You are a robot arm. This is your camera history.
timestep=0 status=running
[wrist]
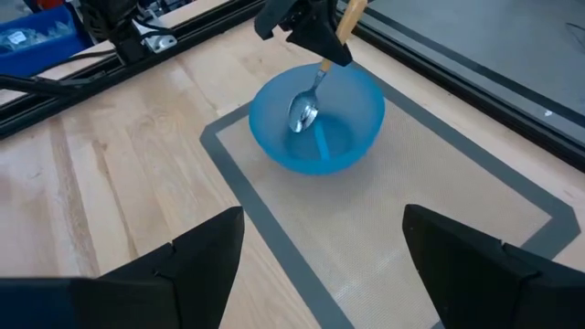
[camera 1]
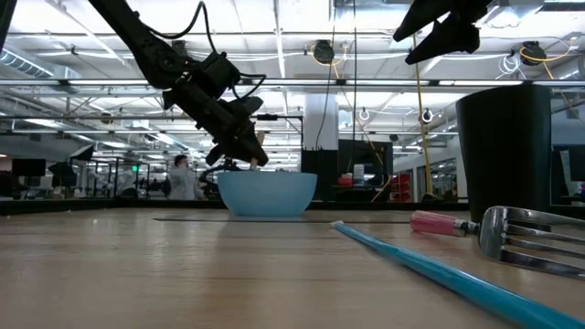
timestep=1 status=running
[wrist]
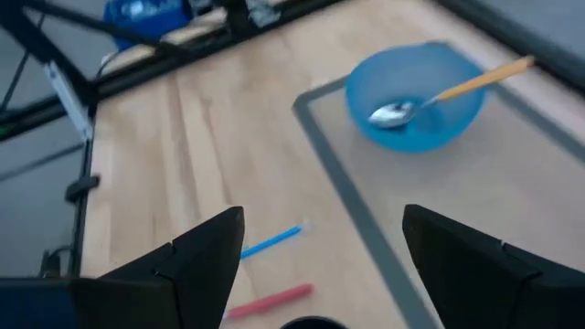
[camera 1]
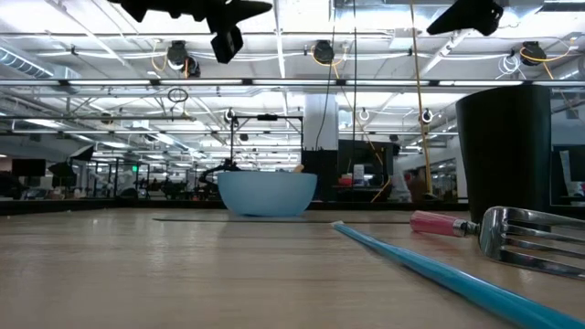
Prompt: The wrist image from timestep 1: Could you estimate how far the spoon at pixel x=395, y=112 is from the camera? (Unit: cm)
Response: 42.3

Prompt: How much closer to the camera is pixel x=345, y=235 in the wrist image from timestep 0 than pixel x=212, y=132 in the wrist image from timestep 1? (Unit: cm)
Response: 16.5

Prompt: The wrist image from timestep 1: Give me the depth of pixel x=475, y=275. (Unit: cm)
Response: 6.9

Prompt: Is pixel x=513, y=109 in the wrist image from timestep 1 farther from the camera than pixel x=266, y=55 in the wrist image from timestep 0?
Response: no

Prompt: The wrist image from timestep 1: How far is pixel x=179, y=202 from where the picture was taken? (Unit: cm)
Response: 43.8

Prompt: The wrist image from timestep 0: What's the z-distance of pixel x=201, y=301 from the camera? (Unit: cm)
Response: 7.1

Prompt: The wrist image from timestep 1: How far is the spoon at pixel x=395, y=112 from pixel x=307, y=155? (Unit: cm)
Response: 14.1

